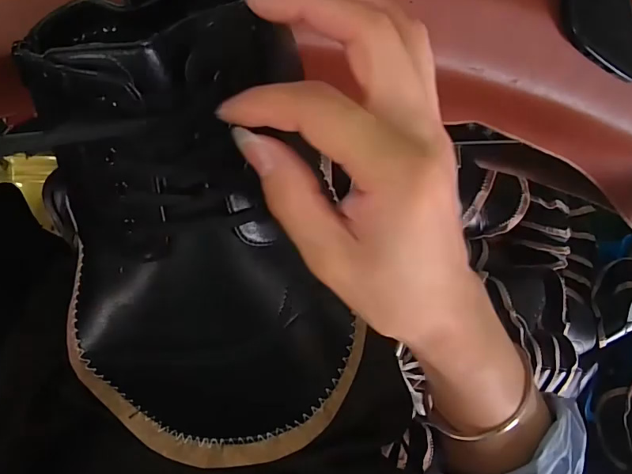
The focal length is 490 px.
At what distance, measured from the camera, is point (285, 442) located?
25.8 cm

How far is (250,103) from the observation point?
0.157m

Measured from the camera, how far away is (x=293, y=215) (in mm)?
164

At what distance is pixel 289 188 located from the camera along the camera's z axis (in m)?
0.163

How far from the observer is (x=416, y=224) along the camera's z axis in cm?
15.1

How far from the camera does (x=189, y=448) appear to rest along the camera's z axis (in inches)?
10.10

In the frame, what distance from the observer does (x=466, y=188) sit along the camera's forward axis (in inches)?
29.71
